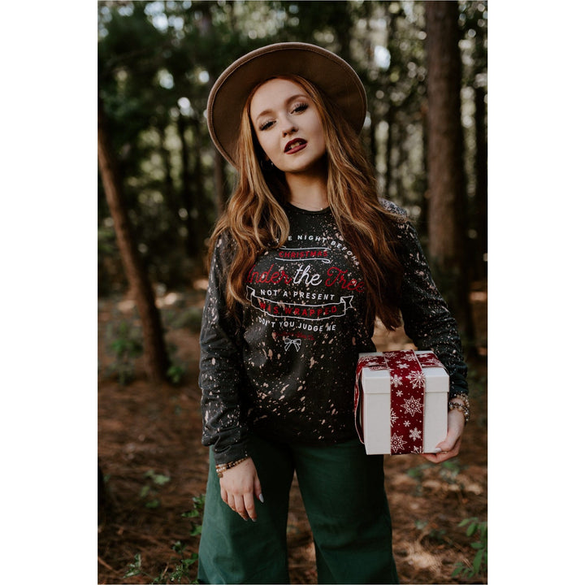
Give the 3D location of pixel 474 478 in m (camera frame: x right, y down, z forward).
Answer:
(1.28, 1.30, 3.20)

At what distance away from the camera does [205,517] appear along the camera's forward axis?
5.43 feet

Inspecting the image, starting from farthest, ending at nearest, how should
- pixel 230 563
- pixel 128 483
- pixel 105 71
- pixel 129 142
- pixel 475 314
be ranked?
1. pixel 129 142
2. pixel 475 314
3. pixel 105 71
4. pixel 128 483
5. pixel 230 563

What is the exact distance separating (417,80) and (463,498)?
7637 millimetres

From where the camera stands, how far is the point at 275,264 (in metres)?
1.44

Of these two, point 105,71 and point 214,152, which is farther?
point 214,152

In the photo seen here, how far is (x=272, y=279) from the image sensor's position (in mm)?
1424

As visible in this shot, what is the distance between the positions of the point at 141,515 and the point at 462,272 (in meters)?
3.69

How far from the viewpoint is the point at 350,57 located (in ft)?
27.9

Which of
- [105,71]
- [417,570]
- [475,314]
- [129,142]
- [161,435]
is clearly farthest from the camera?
[129,142]

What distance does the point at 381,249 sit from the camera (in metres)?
1.45

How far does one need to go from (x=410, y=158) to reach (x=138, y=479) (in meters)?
16.5

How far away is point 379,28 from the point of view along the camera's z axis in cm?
1093

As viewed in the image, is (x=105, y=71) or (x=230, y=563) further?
(x=105, y=71)

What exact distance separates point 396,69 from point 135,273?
22.0 ft

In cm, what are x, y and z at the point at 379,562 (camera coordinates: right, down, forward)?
(31, 97, 163)

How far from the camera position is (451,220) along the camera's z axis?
15.4 ft

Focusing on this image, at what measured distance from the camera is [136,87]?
28.4ft

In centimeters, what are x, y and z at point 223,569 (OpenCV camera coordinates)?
(-24, 96, 159)

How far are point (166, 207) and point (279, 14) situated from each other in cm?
614

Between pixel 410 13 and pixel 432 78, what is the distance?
418cm

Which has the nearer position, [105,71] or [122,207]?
[122,207]

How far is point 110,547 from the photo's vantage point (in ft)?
7.60
